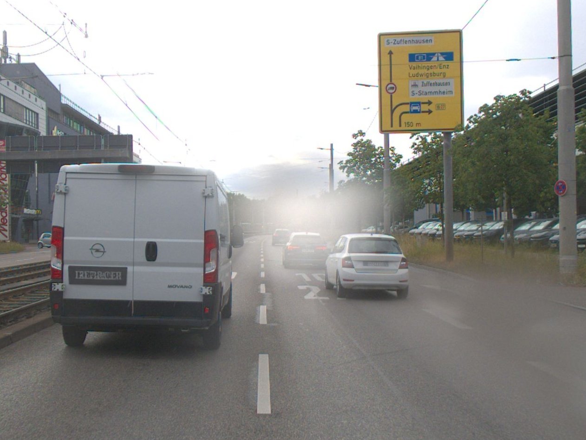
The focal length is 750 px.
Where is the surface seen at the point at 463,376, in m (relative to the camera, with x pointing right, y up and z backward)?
(1.79, -1.57, -8.04)

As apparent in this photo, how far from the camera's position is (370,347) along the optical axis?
9.80m

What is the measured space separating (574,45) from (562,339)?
42.6 ft

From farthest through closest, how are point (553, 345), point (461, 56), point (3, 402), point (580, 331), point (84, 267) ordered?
1. point (461, 56)
2. point (580, 331)
3. point (553, 345)
4. point (84, 267)
5. point (3, 402)

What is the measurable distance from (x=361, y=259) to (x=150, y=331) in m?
9.15

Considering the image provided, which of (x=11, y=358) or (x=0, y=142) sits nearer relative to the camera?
(x=11, y=358)

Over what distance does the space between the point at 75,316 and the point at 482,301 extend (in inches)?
422

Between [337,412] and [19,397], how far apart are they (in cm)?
283

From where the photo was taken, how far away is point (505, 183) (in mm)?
26952

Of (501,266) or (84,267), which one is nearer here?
(84,267)

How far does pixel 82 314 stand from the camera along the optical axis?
8066mm

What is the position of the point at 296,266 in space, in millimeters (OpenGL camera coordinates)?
(105, -1754, -29468)

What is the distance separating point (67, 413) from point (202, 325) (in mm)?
2252

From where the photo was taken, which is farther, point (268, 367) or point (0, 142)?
point (0, 142)

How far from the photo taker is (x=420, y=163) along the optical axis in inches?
1398

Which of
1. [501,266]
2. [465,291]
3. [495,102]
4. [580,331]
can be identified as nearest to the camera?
[580,331]

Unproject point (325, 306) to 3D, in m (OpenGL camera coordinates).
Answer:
(0.65, -1.64, -14.99)

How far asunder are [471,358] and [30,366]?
5.22 meters

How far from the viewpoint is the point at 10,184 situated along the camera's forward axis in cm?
6430

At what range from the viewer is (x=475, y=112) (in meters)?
25.8

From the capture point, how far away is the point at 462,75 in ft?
97.6

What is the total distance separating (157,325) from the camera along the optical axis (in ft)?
26.6

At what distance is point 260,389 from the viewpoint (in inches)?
282
